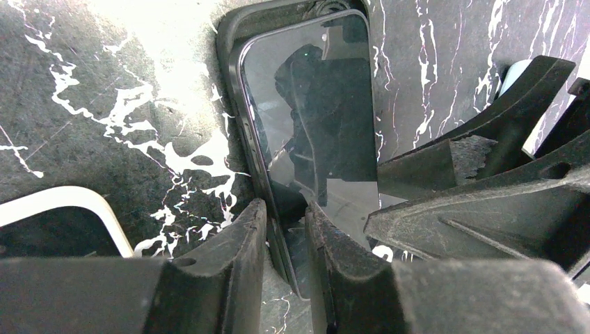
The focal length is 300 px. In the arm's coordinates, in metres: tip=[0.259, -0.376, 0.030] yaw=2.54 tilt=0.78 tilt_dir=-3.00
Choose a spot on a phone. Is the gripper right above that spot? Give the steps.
Phone: at (298, 72)
Going straight down, the gripper lands at: (284, 205)
Offset right in the image ≈ 0.004 m
Offset up in the image ≈ 0.063 m
Image right, in the arm's axes = (cos(yaw), sin(yaw)) = (cos(2.54), sin(2.54)) = (-0.824, 0.566)
Image up, in the arm's axes = (-sin(yaw), cos(yaw)) = (-0.566, -0.824)
Move = offset right × image right + offset up × image up = 0.004 × (-0.824, 0.566) + 0.063 × (-0.566, -0.824) = (-0.039, -0.050) m
Target = tip + move = (0.259, -0.376) + (-0.039, -0.050) = (0.220, -0.426) m
Distance to move = √((-0.039)² + (-0.050)²) = 0.063 m
Lined up (within 0.02 m)? 0.063 ≥ 0.02, so no
